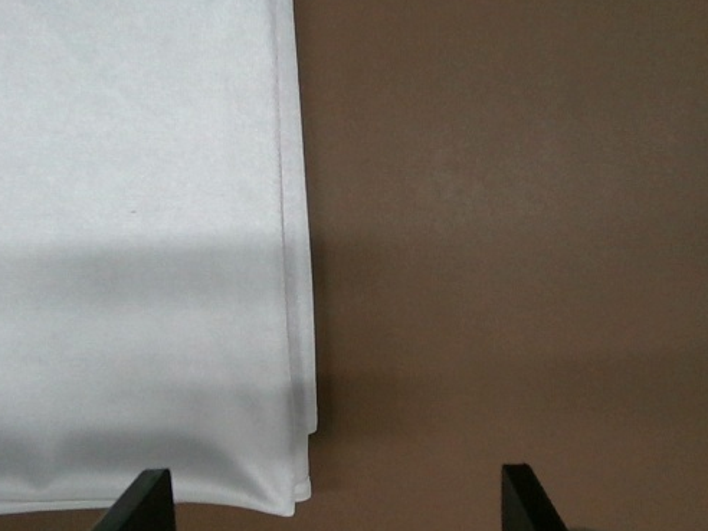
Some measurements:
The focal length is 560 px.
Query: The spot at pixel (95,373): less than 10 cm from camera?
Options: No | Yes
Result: No
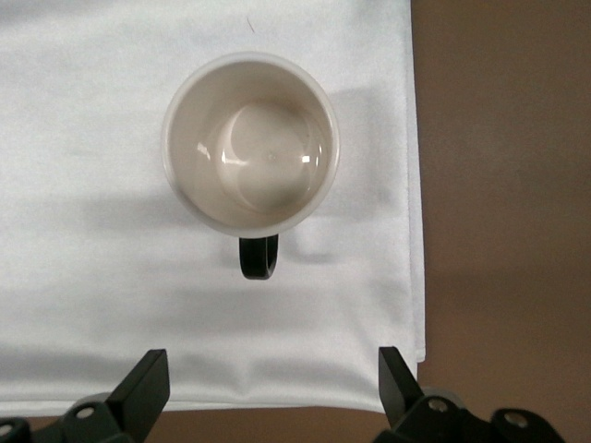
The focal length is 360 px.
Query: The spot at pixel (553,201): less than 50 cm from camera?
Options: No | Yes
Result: Yes
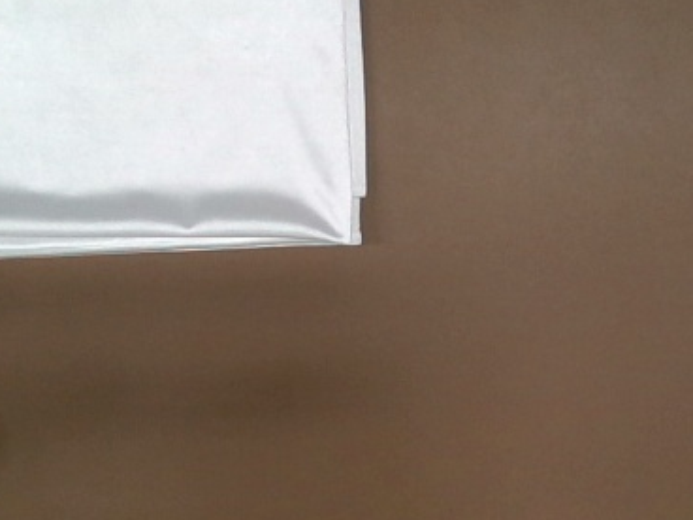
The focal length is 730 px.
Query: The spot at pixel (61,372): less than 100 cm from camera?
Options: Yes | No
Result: Yes
